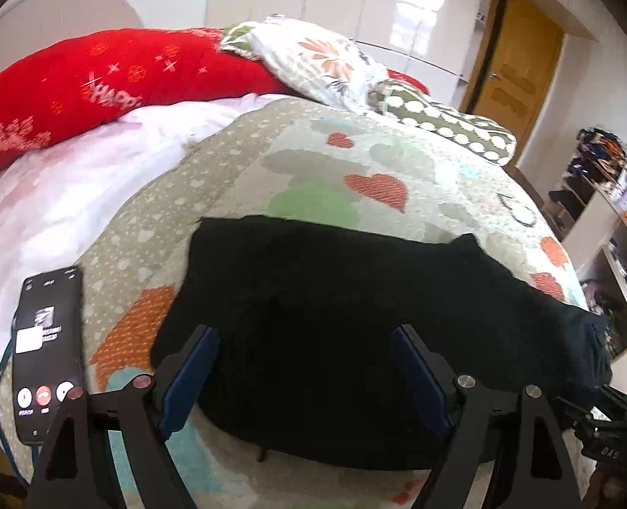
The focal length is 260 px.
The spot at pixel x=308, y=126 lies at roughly 429mm from the camera.
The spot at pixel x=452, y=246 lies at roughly 248mm from the camera.
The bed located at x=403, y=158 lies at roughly 412mm from the camera.
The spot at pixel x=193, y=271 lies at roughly 164mm from the camera.
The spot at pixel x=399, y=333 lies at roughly 108mm from the camera.
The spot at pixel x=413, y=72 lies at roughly 1565mm from the camera.
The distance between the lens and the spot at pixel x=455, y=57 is 1387mm.
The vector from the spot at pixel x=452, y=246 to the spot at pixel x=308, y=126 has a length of 323mm.
